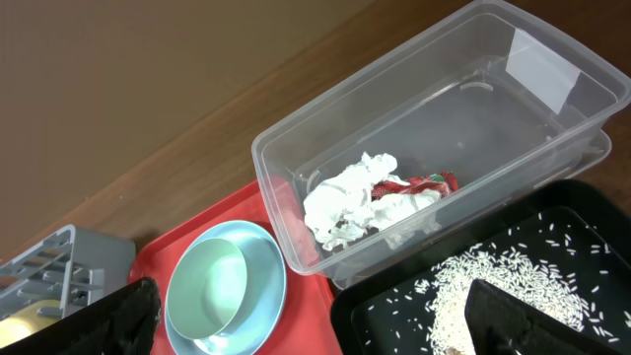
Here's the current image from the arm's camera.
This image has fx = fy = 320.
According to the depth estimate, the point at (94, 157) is 24 inches from the camera.
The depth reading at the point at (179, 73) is 22 inches.
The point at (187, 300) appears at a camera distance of 16 inches.
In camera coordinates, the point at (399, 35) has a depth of 20 inches.
